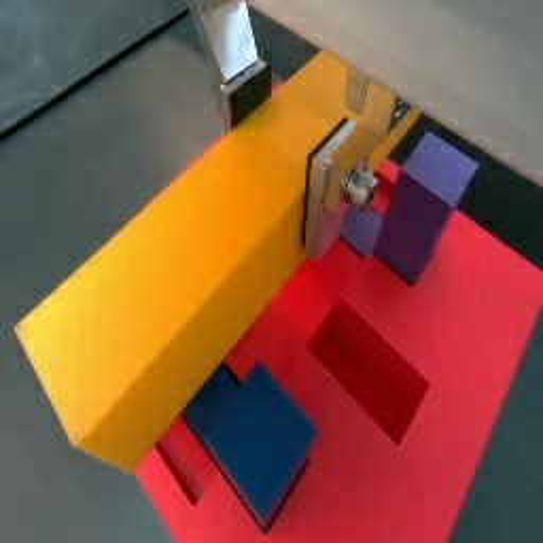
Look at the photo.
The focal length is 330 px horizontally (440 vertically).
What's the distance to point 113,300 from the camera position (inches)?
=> ~3.9in
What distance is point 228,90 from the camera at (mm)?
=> ~123mm
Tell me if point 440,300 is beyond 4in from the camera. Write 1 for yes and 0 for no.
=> 1
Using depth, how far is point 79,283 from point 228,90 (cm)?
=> ~7.2cm
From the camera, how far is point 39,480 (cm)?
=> ~21.3cm
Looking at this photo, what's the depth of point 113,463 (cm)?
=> ~10.1cm
